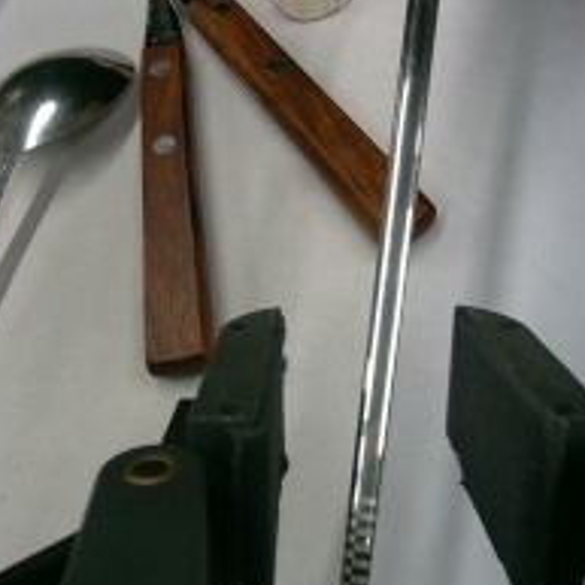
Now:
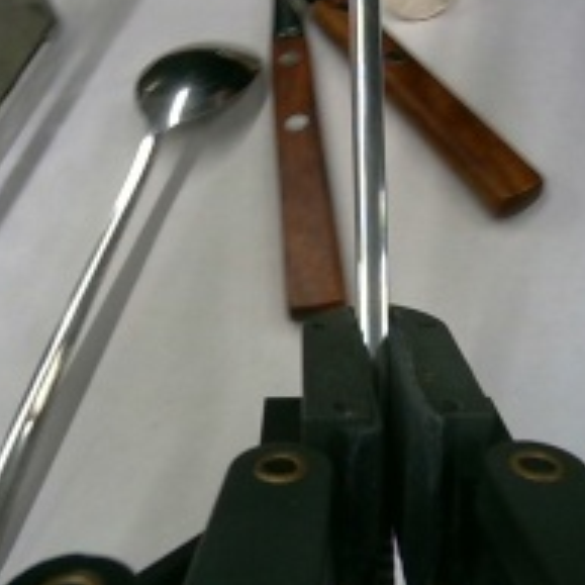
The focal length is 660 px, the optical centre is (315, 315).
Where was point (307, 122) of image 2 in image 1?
[175, 144]
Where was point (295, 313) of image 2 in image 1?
[153, 368]
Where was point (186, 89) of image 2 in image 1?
[46, 105]
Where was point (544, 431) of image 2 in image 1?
[428, 498]
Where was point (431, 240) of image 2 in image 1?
[314, 277]
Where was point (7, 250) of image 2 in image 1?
out of view
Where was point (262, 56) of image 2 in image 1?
[135, 64]
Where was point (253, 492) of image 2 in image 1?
on the gripper
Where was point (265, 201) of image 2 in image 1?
[133, 233]
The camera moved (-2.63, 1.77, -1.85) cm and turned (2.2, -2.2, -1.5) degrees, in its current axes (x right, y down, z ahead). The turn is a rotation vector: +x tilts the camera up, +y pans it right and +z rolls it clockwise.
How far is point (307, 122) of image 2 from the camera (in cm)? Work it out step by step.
Same point in image 1: (175, 144)
Lens distortion: small
Without the rotation = (175, 144) rotated by (-2.2, 2.2, 1.5) degrees = (207, 169)
Disparity in x = 207 − 307 = -100 px
Pixels from centre = 207 − 315 = -108 px
Depth = (focal length × move right − pixels from centre × move ahead) ÷ disparity = (660 × (-2.63) − (-108) × (-1.85)) ÷ (-100) = (-1735.8 − 199.8) ÷ (-100) = -1935.6 ÷ (-100) = 19.4 cm
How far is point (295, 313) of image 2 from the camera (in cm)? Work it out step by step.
Same point in image 1: (153, 368)
Lens distortion: small
Without the rotation = (153, 368) rotated by (-2.2, 2.2, 1.5) degrees = (177, 389)
Disparity in x = 177 − 295 = -118 px
Pixels from centre = 177 − 315 = -138 px
Depth = (focal length × move right − pixels from centre × move ahead) ÷ disparity = (660 × (-2.63) − (-138) × (-1.85)) ÷ (-118) = (-1735.8 − 255.3) ÷ (-118) = -1991.1 ÷ (-118) = 16.9 cm
